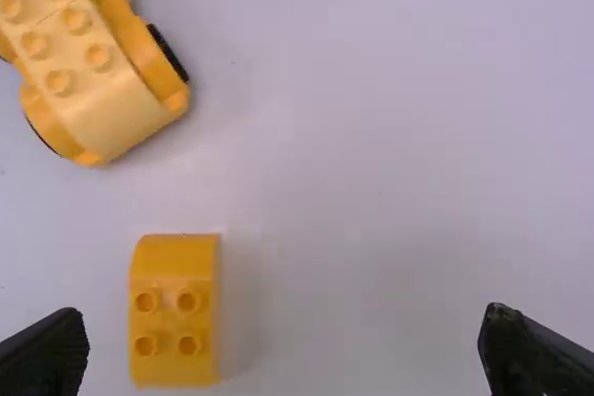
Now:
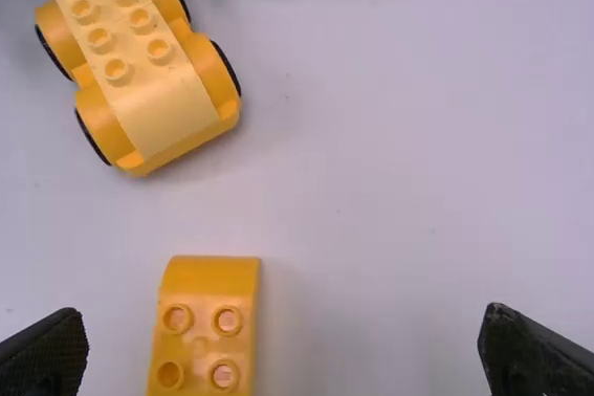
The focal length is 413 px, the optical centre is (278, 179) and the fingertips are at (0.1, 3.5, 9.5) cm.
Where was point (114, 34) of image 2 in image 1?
[48, 35]
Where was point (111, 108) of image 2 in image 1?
[58, 117]
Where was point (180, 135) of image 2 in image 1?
[130, 134]
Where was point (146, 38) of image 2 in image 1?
[82, 39]
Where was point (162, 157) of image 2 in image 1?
[115, 153]
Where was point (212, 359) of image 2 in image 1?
[179, 332]
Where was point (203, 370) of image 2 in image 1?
[173, 340]
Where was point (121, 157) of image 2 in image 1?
[75, 156]
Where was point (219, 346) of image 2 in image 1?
[184, 321]
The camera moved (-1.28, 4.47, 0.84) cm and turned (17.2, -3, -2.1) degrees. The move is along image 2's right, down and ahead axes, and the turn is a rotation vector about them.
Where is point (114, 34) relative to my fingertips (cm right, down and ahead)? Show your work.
Match in image 1: (48, 35)
Lens distortion: small
With the camera's turn undone = (48, 35) rotated by (-17.2, 3, 2.1) degrees = (90, 159)
Parallax in y = 159 - 34 = 125 px
Pixels from centre = 159 - 179 = -20 px
Depth = (focal length * move down - pixels from centre * move ahead) / parallax = (413 * 4.47 - (-20) * 0.84) / 125 = (1846.11 - (-16.8)) / 125 = 1862.91 / 125 = 14.9 cm
Right of the camera = (x - centre x) * depth / focal length = (114 - 278) * 14.9 / 413 = -5.9 cm
Down from the camera = (y - centre y) * depth / focal length = (34 - 179) * 14.9 / 413 = -5.2 cm
Offset = (right, down, depth) - fingertips = (-5.9, -5.2, 14.9) - (0.1, 3.5, 9.5) = (-6.0, -8.7, 5.4) cm
Between the fingers? no
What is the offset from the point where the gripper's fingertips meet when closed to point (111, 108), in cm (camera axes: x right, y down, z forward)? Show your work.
Match in image 1: (58, 117)
Lens distortion: small
With the camera's turn undone = (58, 117) rotated by (-17.2, 3, 2.1) degrees = (86, 234)
Parallax in y = 234 - 108 = 126 px
Pixels from centre = 234 - 179 = 55 px
Depth = (focal length * move down - pixels from centre * move ahead) / parallax = (413 * 4.47 - 55 * 0.84) / 126 = (1846.11 - 46.2) / 126 = 1799.91 / 126 = 14.3 cm
Right of the camera = (x - centre x) * depth / focal length = (111 - 278) * 14.3 / 413 = -5.8 cm
Down from the camera = (y - centre y) * depth / focal length = (108 - 179) * 14.3 / 413 = -2.5 cm
Offset = (right, down, depth) - fingertips = (-5.8, -2.5, 14.3) - (0.1, 3.5, 9.5) = (-5.9, -6.0, 4.8) cm
Between the fingers? no
